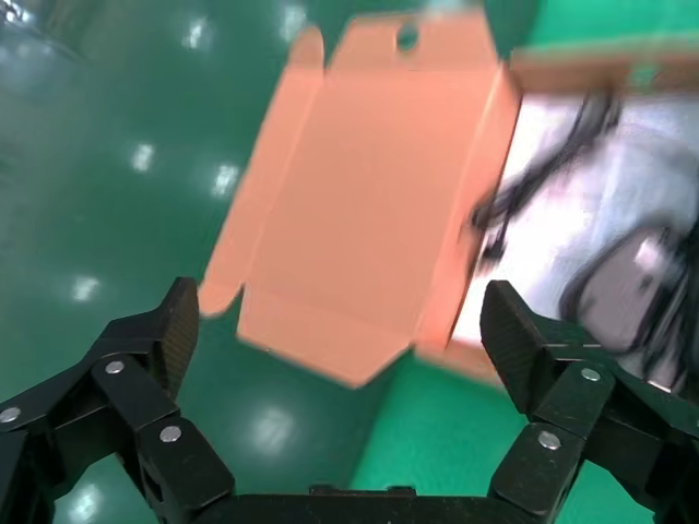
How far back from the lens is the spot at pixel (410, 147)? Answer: 34.2 cm
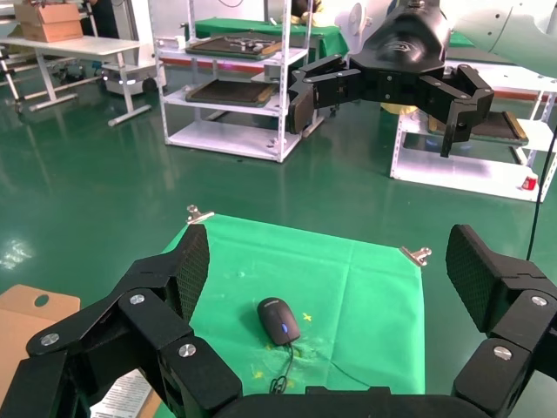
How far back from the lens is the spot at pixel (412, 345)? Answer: 62.2 cm
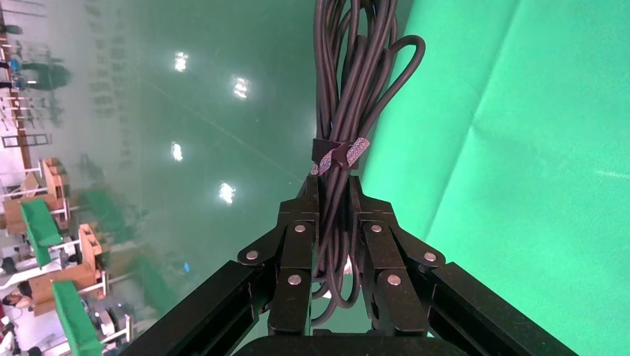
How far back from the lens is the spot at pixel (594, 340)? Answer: 33.3 cm
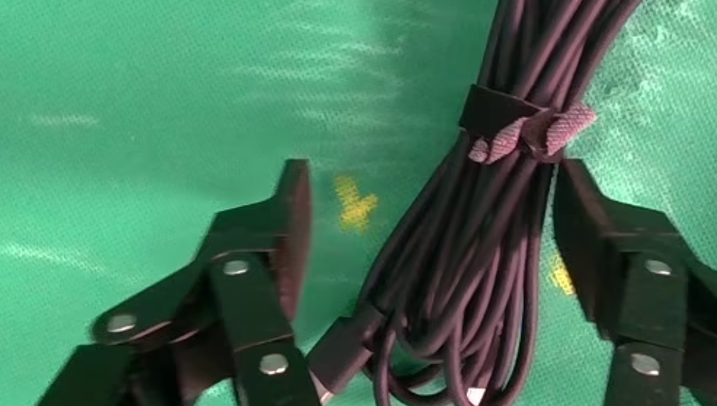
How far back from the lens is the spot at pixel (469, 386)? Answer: 17.0 cm
